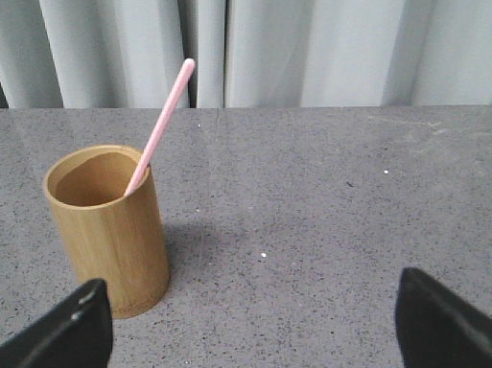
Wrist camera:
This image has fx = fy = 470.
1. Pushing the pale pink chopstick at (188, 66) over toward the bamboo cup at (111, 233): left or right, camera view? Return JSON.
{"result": "left"}
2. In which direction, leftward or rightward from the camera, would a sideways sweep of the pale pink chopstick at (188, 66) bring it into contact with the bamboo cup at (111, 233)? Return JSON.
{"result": "leftward"}
